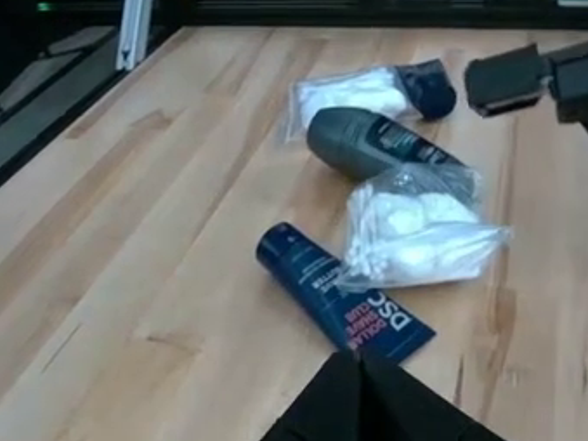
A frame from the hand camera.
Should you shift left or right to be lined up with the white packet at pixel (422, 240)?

Right.

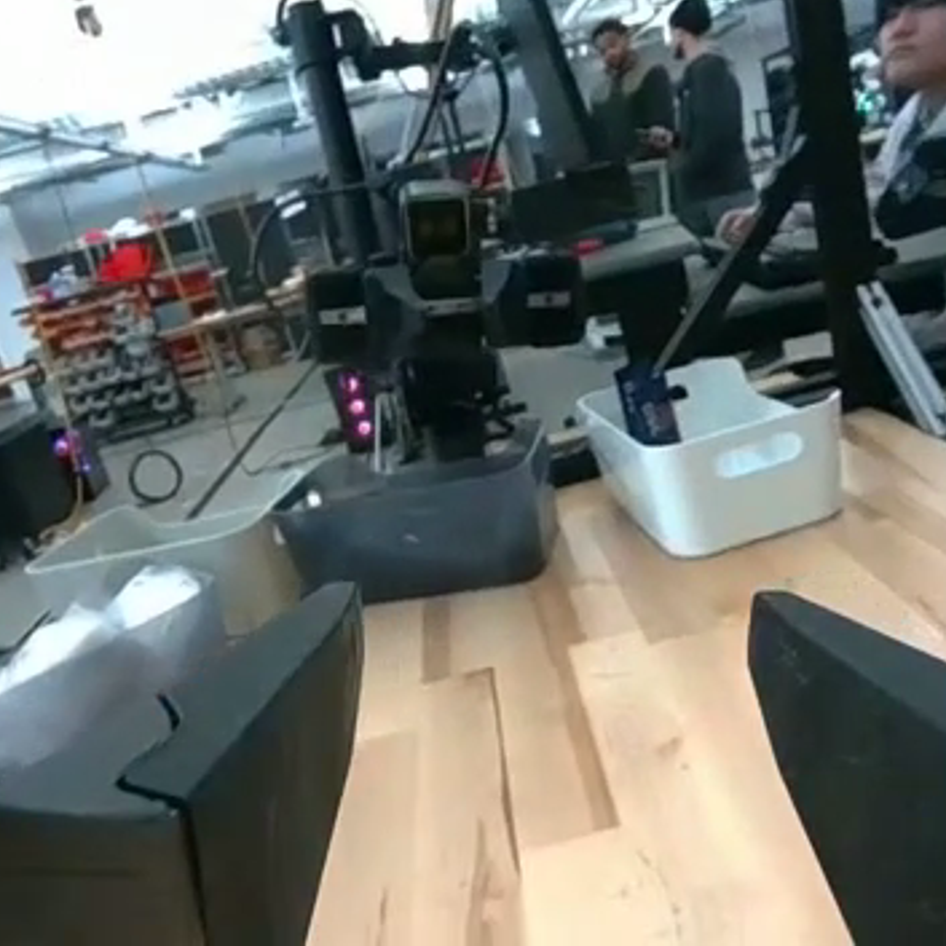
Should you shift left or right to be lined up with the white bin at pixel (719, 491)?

Right.

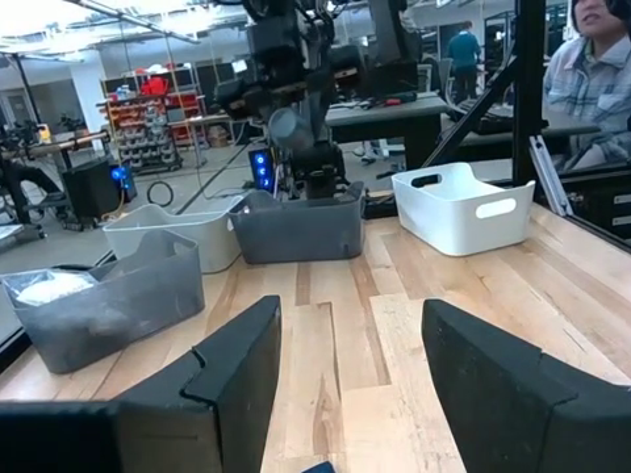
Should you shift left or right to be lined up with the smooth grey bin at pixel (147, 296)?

Left.

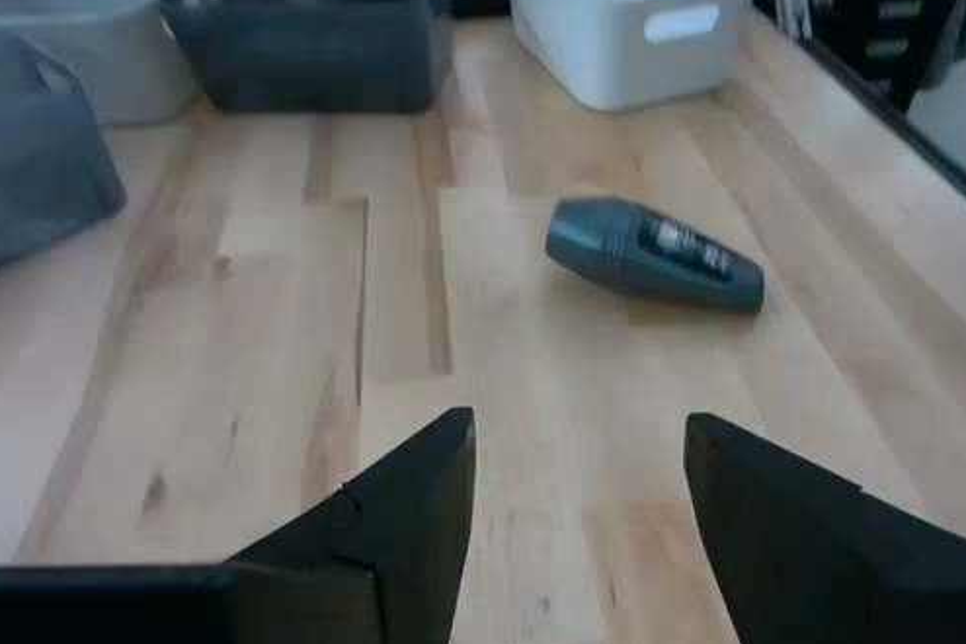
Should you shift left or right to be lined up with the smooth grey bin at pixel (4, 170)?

Left.

